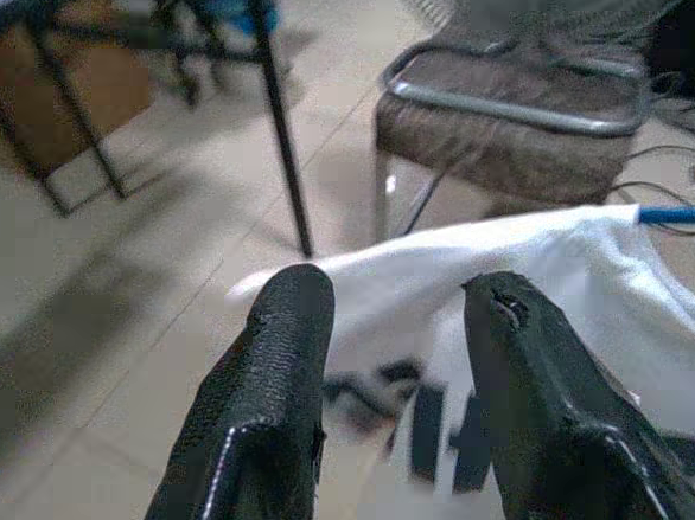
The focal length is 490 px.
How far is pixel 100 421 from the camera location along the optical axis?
876mm

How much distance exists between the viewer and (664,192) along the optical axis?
123.5 centimetres

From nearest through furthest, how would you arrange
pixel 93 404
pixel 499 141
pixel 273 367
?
pixel 273 367 < pixel 499 141 < pixel 93 404

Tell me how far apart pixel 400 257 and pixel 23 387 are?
992 millimetres

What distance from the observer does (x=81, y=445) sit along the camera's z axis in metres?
0.85

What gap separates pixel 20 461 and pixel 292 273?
0.99 meters

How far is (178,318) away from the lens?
1.00 metres

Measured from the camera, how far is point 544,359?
0.07 meters

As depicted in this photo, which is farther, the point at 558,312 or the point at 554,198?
the point at 554,198

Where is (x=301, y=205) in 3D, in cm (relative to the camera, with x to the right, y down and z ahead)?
(-9.4, -11.2, 99.7)

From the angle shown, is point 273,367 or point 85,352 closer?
point 273,367

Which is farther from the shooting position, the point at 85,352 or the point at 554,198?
the point at 85,352

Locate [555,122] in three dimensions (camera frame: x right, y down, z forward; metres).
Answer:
(0.313, -0.207, 0.710)

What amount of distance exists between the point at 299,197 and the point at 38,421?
63.2 centimetres

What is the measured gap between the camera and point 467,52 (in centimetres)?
87.8

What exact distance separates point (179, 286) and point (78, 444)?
1.164 ft

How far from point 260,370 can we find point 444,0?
80.3 cm

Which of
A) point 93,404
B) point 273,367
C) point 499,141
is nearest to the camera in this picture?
point 273,367

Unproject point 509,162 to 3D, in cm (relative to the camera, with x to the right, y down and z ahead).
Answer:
(25.5, -15.3, 74.7)

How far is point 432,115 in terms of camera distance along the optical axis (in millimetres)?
774

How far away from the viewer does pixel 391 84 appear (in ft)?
2.62

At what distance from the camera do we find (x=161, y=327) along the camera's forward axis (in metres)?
0.99

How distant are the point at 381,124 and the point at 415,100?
6.9 cm
